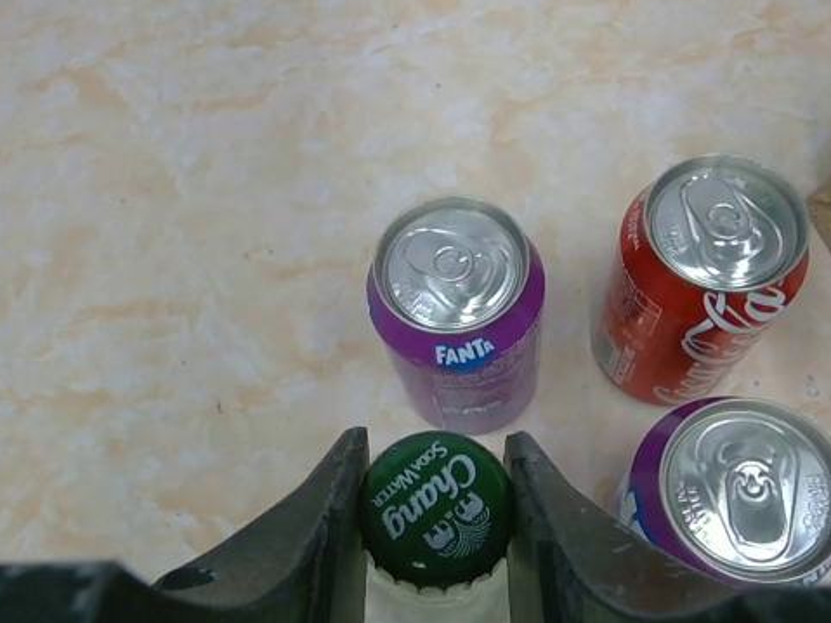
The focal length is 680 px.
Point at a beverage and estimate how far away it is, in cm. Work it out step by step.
Location: (712, 257)
Opposite edges: (625, 216), (759, 334)
Span in the image = √((759 - 625)² + (334 - 216)²) = 179 px
Real span ≈ 6.2 cm
Depth = focal length × real span / span in the image = 680 × 6.2 / 179 = 23.6 cm
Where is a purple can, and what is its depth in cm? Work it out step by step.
Location: (457, 273)
Opposite edges: (389, 350), (544, 275)
Span in the image = √((544 - 389)² + (350 - 275)²) = 172 px
Real span ≈ 6.0 cm
Depth = focal length × real span / span in the image = 680 × 6.0 / 172 = 23.7 cm
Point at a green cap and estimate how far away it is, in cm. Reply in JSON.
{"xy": [438, 491], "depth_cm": 10.7}
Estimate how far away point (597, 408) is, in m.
0.325
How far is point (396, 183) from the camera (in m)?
0.385
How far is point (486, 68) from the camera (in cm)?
40.9
